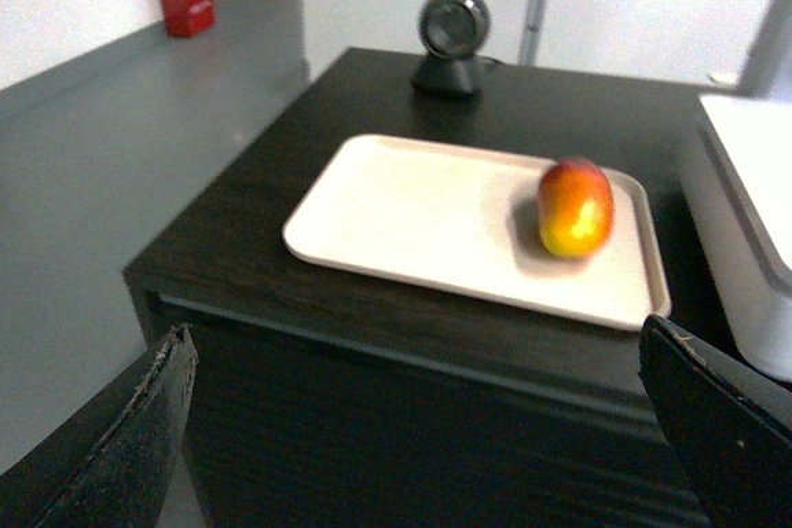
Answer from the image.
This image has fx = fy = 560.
> how far is the mango in front of gripper along the direction its pointing
29.7 centimeters ahead.
> Should you shift left or right to be lined up with the mango?
The answer is right.
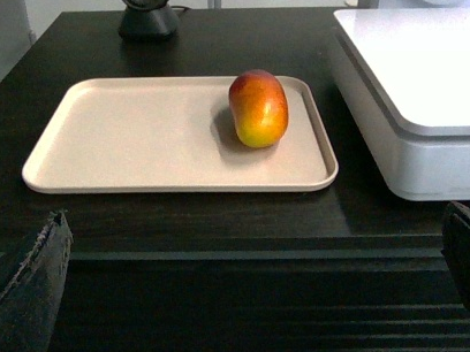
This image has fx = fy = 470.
> how far is the beige tray in front of gripper along the direction its pointing
34.0 centimeters ahead.
> Should you shift left or right to be lined up with the dark red mango?
The answer is right.
